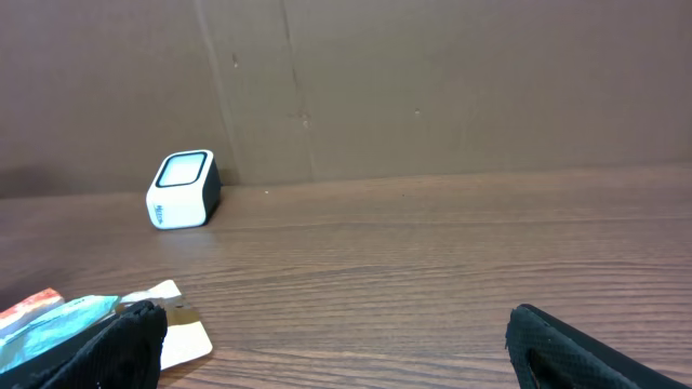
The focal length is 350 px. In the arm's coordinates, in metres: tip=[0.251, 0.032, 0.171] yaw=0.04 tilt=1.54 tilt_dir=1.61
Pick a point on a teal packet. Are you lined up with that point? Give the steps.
Teal packet: pixel (63, 322)
Going straight down, the gripper lands: below the image
Gap right in the image: about -0.271 m
Gap up in the image: about 0.157 m
Image right, in the arm's axes = (cos(yaw), sin(yaw)) = (cos(0.04), sin(0.04)) = (0.999, 0.040)
Image up, in the arm's axes = (-sin(yaw), cos(yaw)) = (-0.040, 0.999)
Move = gap right * image right + gap up * image up = -0.271 * (0.999, 0.040) + 0.157 * (-0.040, 0.999) = (-0.277, 0.146) m
New position = tip + move = (0.251, 0.032) + (-0.277, 0.146) = (-0.026, 0.178) m
Length of the move = sqrt((-0.277)^2 + 0.146^2) = 0.313 m
Lined up (within 0.02 m)? 0.313 >= 0.02, so no
